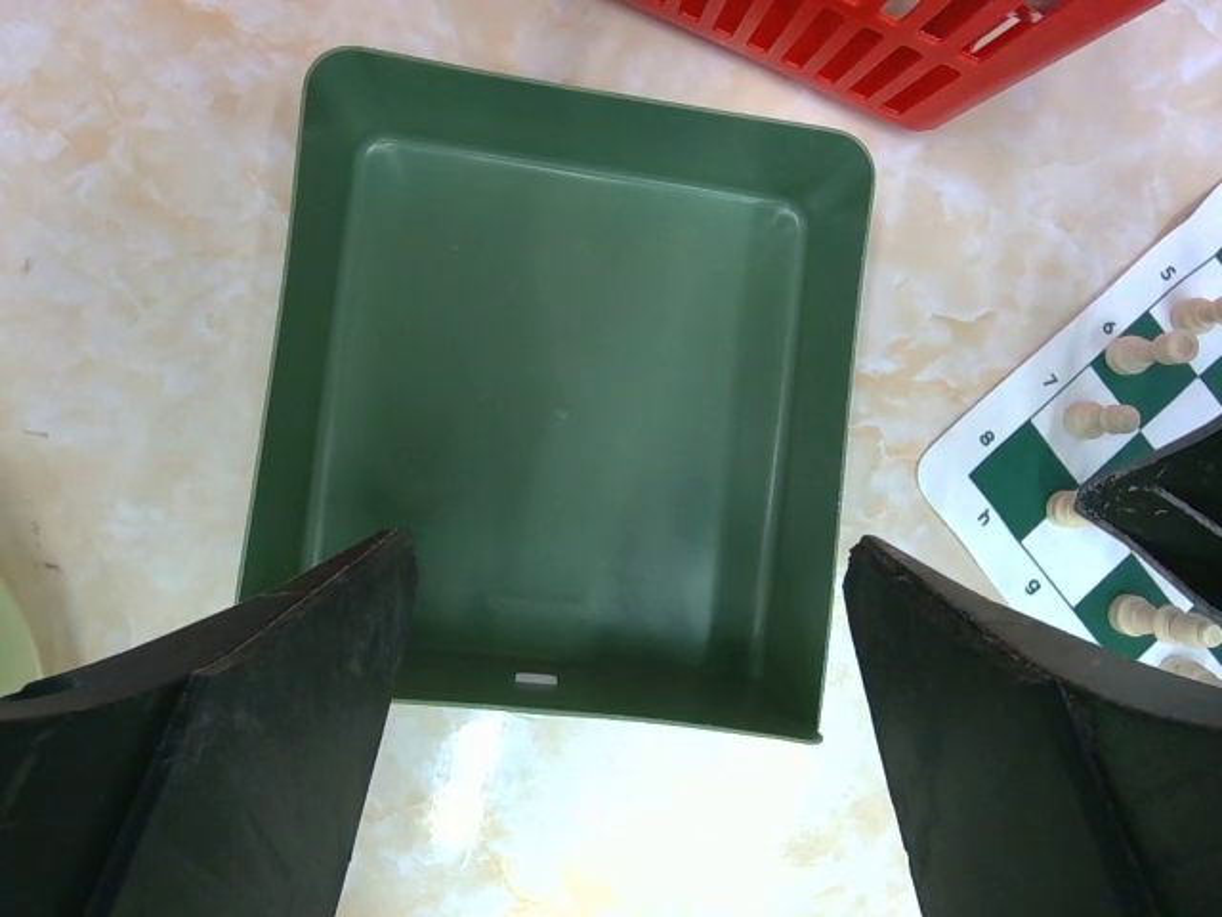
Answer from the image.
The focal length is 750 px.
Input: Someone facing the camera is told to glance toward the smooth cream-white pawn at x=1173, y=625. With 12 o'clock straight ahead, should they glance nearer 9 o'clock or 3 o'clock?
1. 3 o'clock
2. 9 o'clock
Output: 2
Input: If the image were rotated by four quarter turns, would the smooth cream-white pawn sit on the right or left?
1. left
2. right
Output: 2
